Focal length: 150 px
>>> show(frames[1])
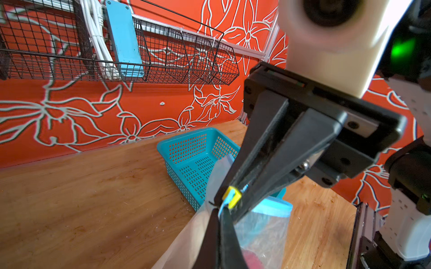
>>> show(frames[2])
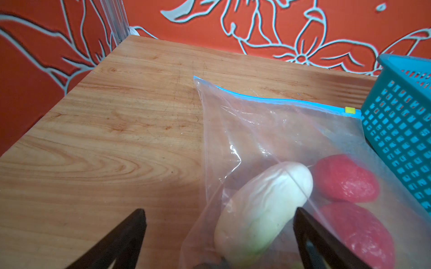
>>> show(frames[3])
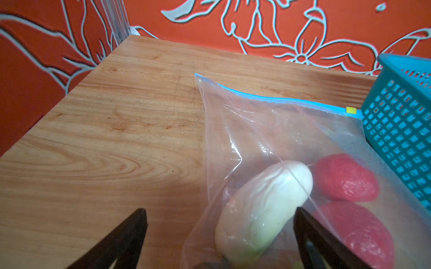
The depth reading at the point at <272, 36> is 0.407 m.
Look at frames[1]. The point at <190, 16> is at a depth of 0.521 m.
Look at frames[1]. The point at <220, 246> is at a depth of 0.067 m.
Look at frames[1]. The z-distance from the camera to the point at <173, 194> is 0.464 m.
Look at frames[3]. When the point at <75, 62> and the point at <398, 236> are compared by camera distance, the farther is the point at <75, 62>.
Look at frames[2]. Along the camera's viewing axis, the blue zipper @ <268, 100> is 0.302 m out.
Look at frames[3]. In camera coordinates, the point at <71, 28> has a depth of 0.299 m.
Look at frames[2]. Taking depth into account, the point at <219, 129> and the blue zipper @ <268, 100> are 0.126 m apart.
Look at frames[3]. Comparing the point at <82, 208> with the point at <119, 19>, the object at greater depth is the point at <119, 19>.
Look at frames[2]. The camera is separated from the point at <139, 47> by 0.367 m.
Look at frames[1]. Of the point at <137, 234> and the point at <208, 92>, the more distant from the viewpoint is the point at <208, 92>.
